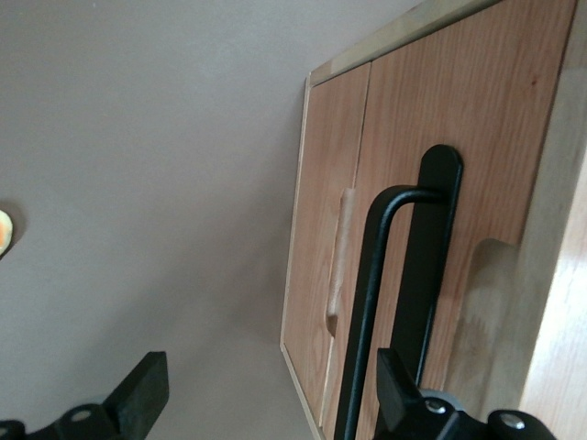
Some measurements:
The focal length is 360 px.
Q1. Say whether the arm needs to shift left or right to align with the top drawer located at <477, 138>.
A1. right

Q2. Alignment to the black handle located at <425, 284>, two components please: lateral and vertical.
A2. right by 7.6 centimeters and up by 2.1 centimeters

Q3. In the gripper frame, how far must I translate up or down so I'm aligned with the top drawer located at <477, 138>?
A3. up by 9.0 centimeters

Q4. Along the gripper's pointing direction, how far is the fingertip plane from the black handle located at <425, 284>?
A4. 1.4 centimeters

